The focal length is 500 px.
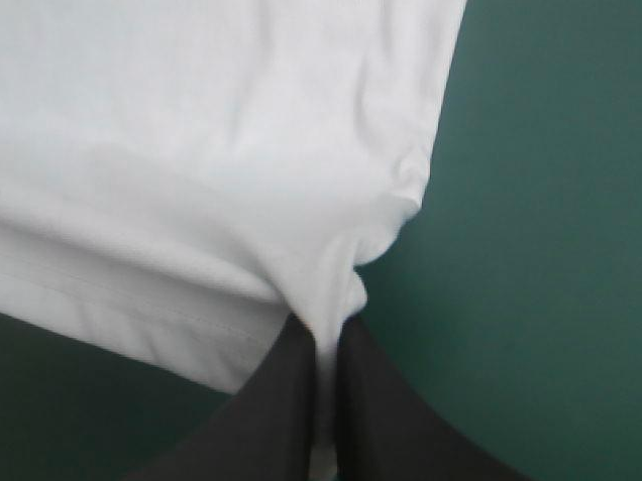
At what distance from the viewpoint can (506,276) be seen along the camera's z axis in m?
0.21

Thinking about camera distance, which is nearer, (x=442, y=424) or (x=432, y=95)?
(x=442, y=424)

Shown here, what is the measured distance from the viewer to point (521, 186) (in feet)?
0.71

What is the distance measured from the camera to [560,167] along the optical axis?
21.4cm

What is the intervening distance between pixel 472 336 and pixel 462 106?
0.327 ft

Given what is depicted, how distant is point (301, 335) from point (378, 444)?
0.04 metres

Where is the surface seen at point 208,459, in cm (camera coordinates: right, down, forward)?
(-1.4, 2.8, 6.5)

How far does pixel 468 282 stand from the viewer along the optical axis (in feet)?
0.71

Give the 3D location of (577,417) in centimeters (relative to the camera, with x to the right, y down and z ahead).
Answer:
(10.4, 7.2, 20.9)

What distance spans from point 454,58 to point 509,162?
52 millimetres

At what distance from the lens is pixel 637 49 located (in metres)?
0.21

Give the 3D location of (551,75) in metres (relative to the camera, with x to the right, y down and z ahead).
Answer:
(0.100, -0.072, 0.215)

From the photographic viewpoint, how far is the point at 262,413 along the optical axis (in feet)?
0.26

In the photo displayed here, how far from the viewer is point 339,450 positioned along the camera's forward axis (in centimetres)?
9.8

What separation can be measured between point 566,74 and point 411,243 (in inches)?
3.89

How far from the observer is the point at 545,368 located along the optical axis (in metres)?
0.21

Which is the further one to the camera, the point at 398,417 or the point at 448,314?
the point at 448,314

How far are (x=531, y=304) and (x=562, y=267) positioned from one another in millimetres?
20

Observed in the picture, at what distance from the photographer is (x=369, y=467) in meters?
0.07

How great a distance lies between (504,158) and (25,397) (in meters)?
0.24

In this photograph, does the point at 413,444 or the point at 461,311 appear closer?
the point at 413,444
